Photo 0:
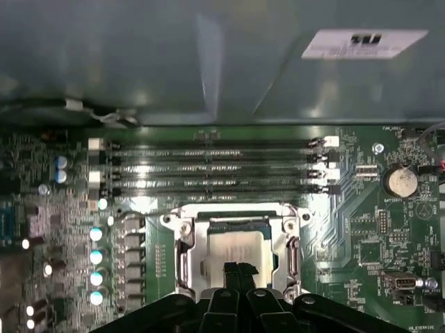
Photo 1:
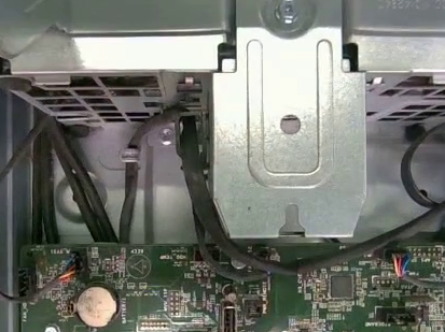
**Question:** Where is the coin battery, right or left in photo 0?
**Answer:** right

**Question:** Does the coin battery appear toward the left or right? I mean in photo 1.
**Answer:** left

